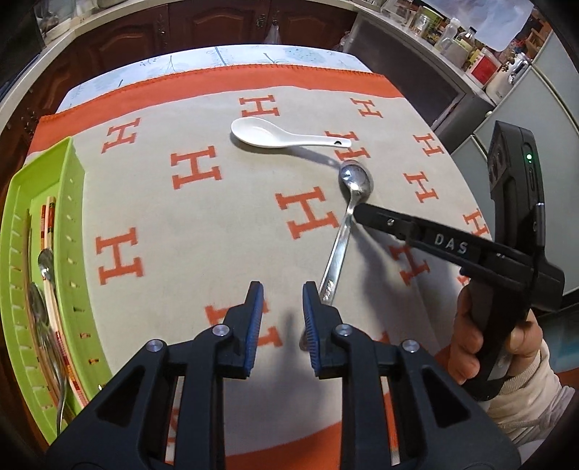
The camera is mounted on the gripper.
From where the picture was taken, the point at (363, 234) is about 20.2 centimetres away.
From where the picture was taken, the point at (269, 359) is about 14.5 centimetres away.
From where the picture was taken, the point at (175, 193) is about 18.1 centimetres away.
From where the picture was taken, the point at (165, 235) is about 16.6 centimetres away.
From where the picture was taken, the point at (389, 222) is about 15.5 centimetres away.
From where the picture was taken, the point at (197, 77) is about 25.4 centimetres away.
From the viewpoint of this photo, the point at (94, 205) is 15.9 centimetres away.
